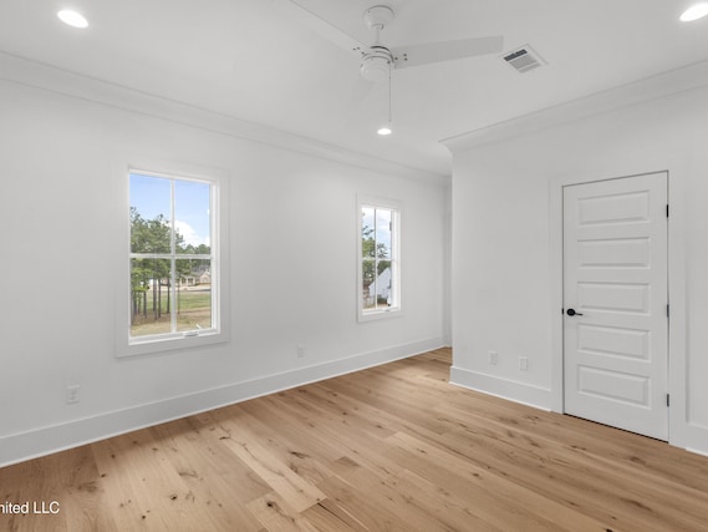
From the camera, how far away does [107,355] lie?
2936 millimetres

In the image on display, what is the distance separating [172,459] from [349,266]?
2.81 m

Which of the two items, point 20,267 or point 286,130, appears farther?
point 286,130

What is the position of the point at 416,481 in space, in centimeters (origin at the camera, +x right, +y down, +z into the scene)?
(39, 136, 234)

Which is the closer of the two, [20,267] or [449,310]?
[20,267]

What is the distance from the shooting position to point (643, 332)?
9.86ft

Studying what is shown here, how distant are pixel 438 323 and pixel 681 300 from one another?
349 cm

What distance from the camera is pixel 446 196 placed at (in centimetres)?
615

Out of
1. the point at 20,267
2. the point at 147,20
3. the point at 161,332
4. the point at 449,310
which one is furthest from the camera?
the point at 449,310

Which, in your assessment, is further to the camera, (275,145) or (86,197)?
(275,145)

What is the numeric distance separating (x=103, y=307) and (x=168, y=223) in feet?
2.94

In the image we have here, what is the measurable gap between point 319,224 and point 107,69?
241 centimetres

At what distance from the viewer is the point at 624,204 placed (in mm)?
3094

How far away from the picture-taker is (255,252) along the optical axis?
384cm

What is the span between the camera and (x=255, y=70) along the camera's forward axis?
2684 millimetres

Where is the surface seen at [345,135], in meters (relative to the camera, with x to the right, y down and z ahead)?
(-0.10, -1.44, 4.06)

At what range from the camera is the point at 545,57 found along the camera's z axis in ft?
8.42

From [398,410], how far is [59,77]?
3.85 m

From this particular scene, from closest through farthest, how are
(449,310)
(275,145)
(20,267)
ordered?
(20,267)
(275,145)
(449,310)

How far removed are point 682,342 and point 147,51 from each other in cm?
436

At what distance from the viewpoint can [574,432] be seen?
9.96 feet

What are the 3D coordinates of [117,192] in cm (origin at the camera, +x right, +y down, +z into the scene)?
(-193, -60, 299)

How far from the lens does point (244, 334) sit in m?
3.74
